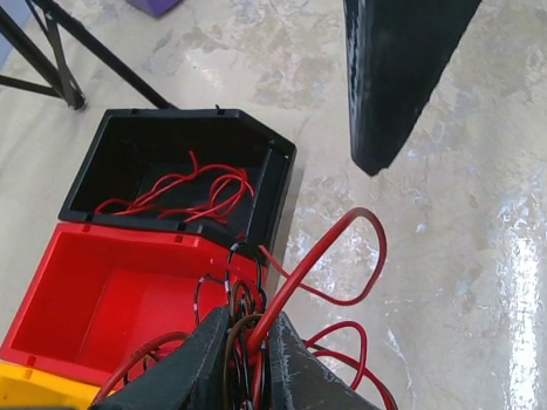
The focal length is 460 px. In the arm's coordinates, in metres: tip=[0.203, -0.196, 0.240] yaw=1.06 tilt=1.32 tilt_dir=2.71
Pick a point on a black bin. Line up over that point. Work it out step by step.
Black bin: pixel (141, 144)
Where the gripper would land: (249, 320)
Error right in the picture ≈ -0.184 m
Error up in the picture ≈ 0.255 m
Picture right, in the arm's axes = (cos(yaw), sin(yaw)) = (cos(1.06), sin(1.06)) = (0.489, 0.872)
Picture up, in the arm's axes = (-sin(yaw), cos(yaw)) = (-0.872, 0.489)
Move = error right * picture right + error up * picture up = -0.184 * (0.489, 0.872) + 0.255 * (-0.872, 0.489) = (-0.312, -0.036) m
Goal = tip + move = (0.203, -0.196) + (-0.312, -0.036) = (-0.109, -0.232) m
Distance to move = sqrt((-0.312)^2 + (-0.036)^2) = 0.314 m
Lined up already (within 0.02 m)? 0.314 >= 0.02, so no
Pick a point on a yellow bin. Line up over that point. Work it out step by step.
Yellow bin: pixel (15, 387)
Where the gripper would land: (249, 320)
Error right in the picture ≈ -0.248 m
Error up in the picture ≈ 0.016 m (measured parallel to the ground, though from here the point appears below the landing spot)
Picture right, in the arm's axes = (cos(yaw), sin(yaw)) = (cos(1.06), sin(1.06)) = (0.489, 0.872)
Picture up, in the arm's axes = (-sin(yaw), cos(yaw)) = (-0.872, 0.489)
Move = error right * picture right + error up * picture up = -0.248 * (0.489, 0.872) + 0.016 * (-0.872, 0.489) = (-0.135, -0.208) m
Goal = tip + move = (0.203, -0.196) + (-0.135, -0.208) = (0.068, -0.404) m
Distance to move = sqrt((-0.135)^2 + (-0.208)^2) = 0.248 m
Lined up already (within 0.02 m)? 0.248 >= 0.02, so no
